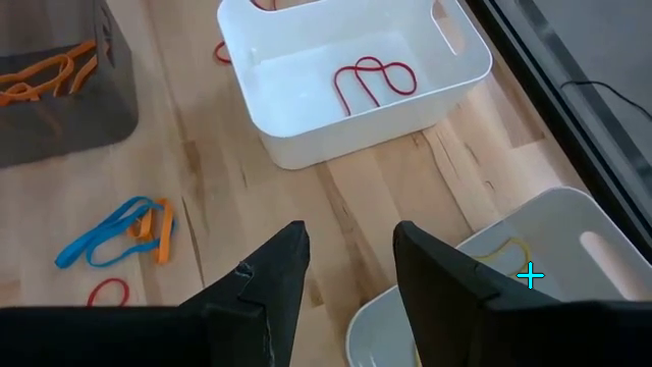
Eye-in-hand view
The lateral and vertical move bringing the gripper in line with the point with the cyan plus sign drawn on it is 0.163 meters right and 0.117 meters down.
